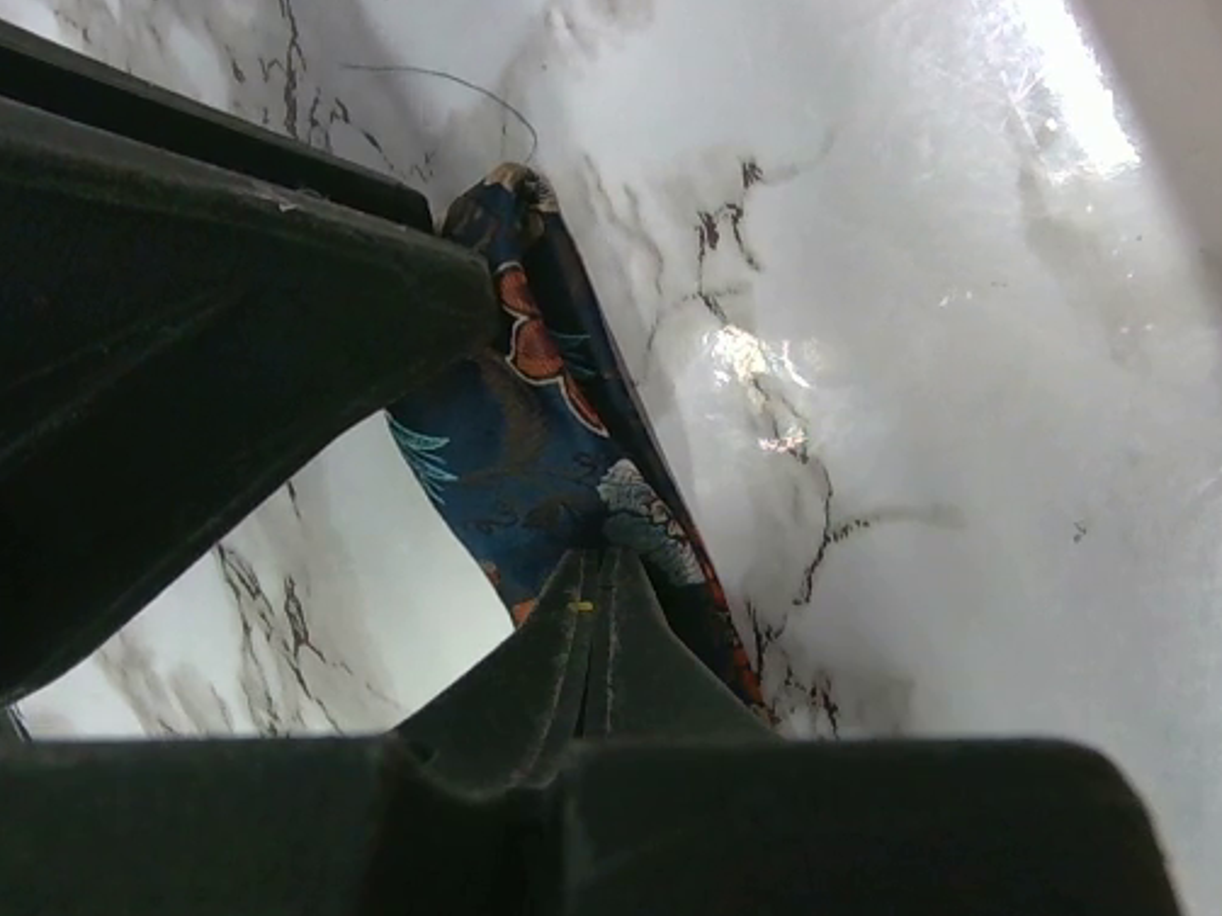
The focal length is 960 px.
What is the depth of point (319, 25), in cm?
16.2
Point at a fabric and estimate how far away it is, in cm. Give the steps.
Location: (530, 450)
Opposite edges: (444, 517), (648, 430)
Size in the image = √((648 − 444)² + (517 − 430)²) = 222 px
True size ≈ 3.4 cm
Depth = focal length × true size / size in the image = 960 × 3.4 / 222 = 14.7 cm
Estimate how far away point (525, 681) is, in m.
0.092
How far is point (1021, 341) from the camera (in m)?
0.126
